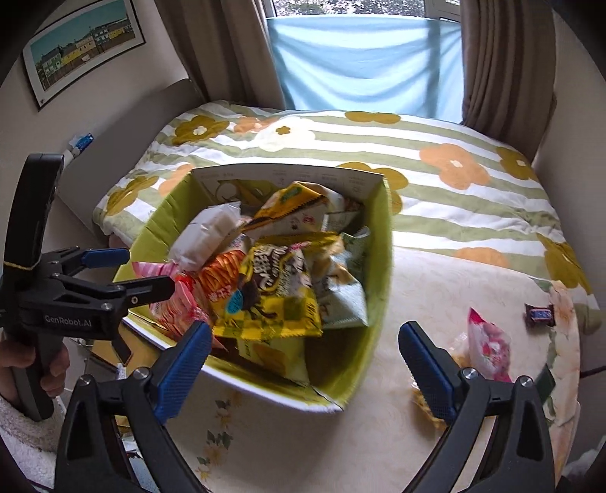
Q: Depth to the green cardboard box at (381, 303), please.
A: Approximately 6 inches
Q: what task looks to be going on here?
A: Snack packets are being moved between a box and the table with hand-held grippers.
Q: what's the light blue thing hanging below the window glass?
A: It's a sheet of light blue fabric covering the lower part of the window.
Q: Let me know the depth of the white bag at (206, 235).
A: Approximately 9 inches
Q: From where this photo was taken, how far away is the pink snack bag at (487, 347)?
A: Approximately 7 inches
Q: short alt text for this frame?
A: Grippers by a box of snacks in a bedroom
